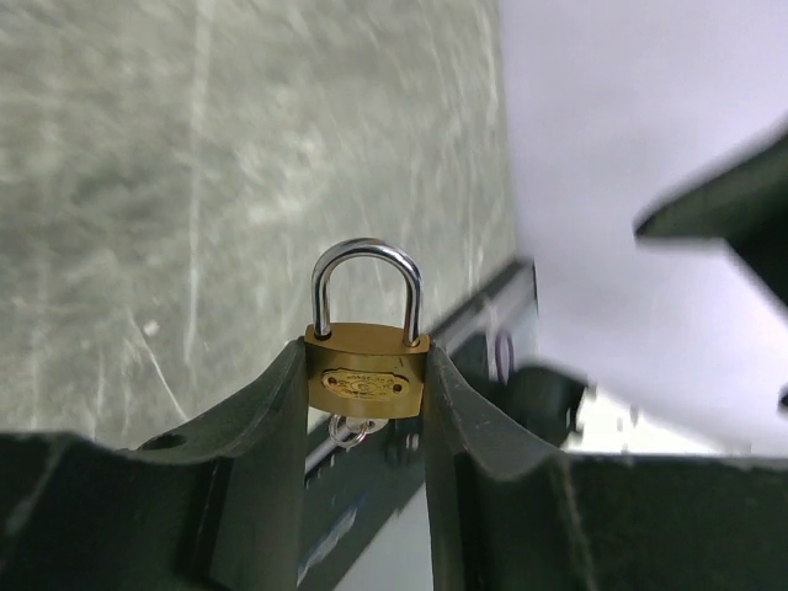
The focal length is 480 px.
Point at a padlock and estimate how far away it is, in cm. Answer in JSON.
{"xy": [365, 368], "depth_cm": 13.9}
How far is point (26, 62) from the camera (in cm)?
21.4
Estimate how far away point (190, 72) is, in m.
0.276
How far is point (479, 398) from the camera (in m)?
0.101
